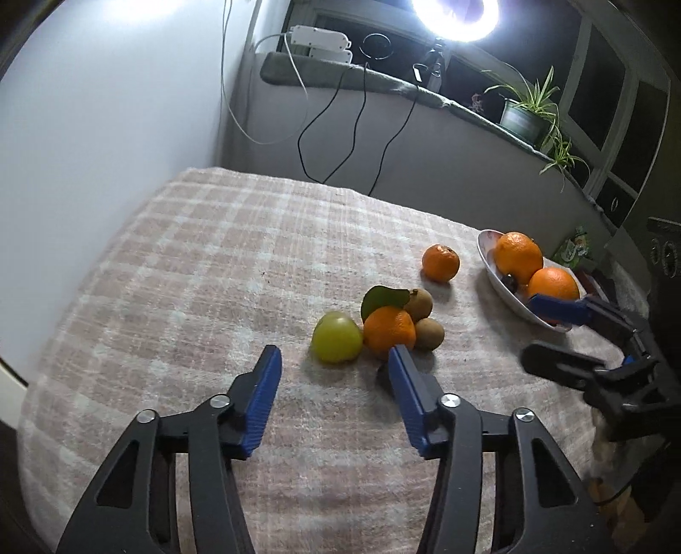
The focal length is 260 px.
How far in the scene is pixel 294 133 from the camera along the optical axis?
0.517m

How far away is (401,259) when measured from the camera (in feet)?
0.882

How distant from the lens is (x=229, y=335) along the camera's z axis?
15.9 centimetres

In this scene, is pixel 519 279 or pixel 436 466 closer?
pixel 436 466

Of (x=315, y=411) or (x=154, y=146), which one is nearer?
(x=315, y=411)

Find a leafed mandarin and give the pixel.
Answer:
(389,330)

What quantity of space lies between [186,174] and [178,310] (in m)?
0.233

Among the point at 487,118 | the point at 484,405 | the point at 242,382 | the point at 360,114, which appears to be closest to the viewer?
the point at 242,382

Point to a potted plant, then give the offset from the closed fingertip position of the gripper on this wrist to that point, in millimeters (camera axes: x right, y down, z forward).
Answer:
(526, 112), offset (556, -531, 353)

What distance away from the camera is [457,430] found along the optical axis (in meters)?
0.061

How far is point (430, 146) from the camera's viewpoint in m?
0.549

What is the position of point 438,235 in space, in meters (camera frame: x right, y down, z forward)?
(0.141, -0.064, 0.334)

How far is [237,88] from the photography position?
433 millimetres

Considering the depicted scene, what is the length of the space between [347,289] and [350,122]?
45.6 cm

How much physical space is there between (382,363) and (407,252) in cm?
14.8

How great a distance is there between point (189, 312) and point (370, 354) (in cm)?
13.0

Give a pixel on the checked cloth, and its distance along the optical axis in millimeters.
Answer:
[212, 276], 190 millimeters

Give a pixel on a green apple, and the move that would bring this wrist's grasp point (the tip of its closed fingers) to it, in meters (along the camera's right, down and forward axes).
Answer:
[336, 343], offset (0.001, 0.002, 0.026)

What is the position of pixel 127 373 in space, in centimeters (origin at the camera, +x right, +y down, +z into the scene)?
(-12.9, 5.6, 11.7)

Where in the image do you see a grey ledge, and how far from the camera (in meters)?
(383, 82), 0.440 meters

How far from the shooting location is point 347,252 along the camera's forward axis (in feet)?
0.834

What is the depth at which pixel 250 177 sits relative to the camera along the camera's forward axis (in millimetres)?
318

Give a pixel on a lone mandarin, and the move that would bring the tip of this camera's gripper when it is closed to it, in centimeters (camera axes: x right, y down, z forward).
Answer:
(440, 264), offset (10.3, -5.3, 11.0)
